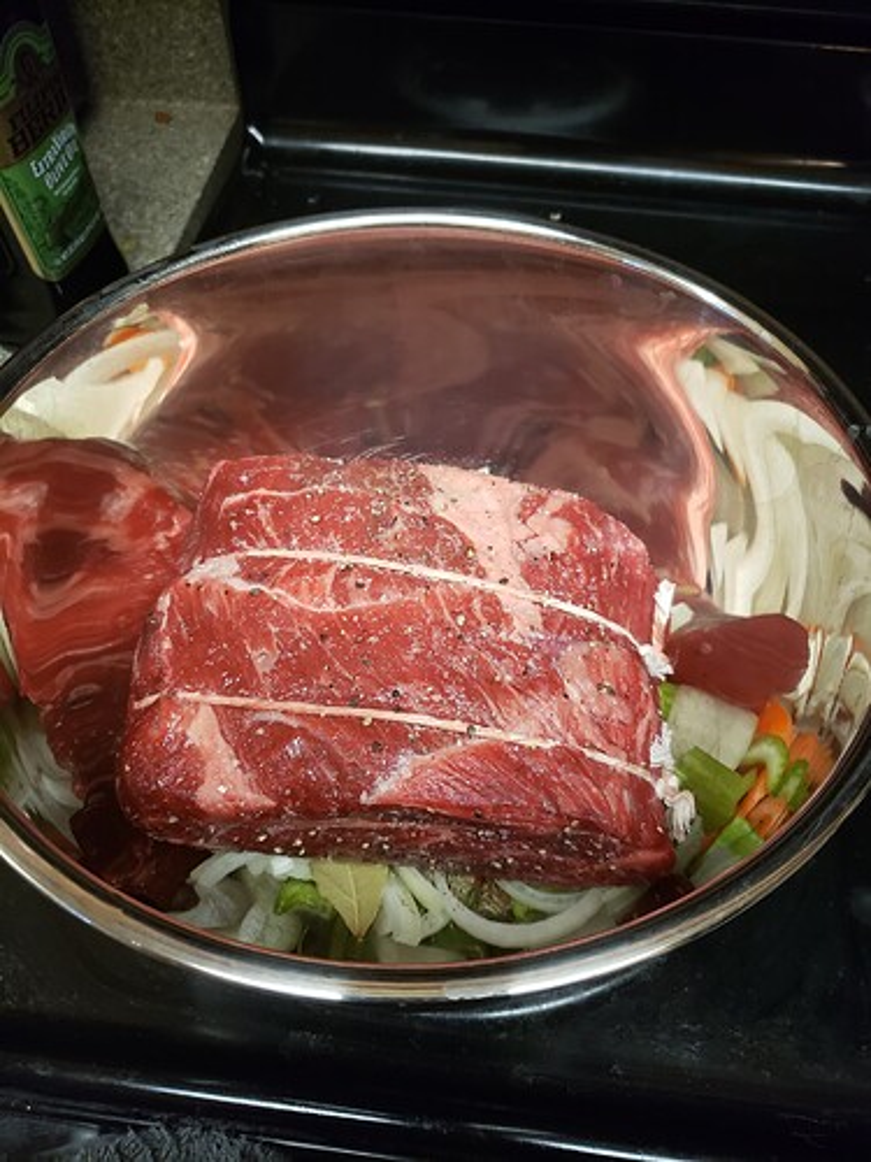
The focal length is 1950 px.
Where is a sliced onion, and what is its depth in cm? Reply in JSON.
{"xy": [521, 930], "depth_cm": 69.1}
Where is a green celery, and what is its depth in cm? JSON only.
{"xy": [711, 786], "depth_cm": 70.7}
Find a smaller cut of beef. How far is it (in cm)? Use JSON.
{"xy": [402, 677], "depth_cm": 68.3}
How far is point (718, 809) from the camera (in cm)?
70.3
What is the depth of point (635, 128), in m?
0.917
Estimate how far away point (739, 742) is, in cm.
71.8
